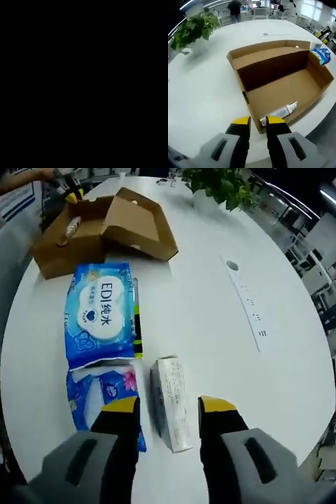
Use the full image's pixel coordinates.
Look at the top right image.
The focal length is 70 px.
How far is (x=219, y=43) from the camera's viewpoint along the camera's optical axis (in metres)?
0.44

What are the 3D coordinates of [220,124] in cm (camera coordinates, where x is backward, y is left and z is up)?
(-19.5, 10.3, -12.7)

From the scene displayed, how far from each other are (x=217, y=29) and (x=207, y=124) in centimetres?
102.1

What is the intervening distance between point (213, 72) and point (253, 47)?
0.690 feet

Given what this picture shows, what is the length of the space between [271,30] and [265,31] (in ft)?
0.27

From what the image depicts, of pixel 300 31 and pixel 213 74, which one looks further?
pixel 300 31

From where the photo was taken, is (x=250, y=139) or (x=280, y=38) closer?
(x=250, y=139)

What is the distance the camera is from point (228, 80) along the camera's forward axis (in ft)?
0.89

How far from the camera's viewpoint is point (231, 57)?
0.29 m

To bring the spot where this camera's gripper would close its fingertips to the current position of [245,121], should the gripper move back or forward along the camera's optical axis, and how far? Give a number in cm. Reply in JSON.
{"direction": "back", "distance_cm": 3.6}

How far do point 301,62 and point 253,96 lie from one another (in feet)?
0.78

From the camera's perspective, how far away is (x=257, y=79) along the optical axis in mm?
232

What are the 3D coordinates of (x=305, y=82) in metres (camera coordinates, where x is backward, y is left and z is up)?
(-0.233, -0.208, 0.004)

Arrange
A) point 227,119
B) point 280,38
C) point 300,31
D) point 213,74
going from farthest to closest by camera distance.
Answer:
1. point 300,31
2. point 280,38
3. point 213,74
4. point 227,119

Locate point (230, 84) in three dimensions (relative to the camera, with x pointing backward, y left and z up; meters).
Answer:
(-0.262, 0.080, -0.002)

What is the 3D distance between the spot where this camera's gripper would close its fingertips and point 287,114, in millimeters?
99

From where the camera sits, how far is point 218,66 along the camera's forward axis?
0.32 m

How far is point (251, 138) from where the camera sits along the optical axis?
0.558 ft

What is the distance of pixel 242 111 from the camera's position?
0.21 metres

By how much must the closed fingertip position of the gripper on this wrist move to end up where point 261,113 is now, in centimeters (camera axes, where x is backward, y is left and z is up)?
(-7.8, -1.8, -3.5)

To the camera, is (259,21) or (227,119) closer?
(227,119)

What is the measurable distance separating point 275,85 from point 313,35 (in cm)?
92.2

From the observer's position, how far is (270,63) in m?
0.20

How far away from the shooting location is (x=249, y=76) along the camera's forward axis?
0.21m

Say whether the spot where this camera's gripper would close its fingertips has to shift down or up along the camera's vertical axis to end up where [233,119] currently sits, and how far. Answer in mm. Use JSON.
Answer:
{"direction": "down", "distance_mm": 56}

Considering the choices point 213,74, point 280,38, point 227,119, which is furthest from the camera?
point 280,38

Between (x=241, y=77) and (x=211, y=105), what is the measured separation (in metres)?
0.15
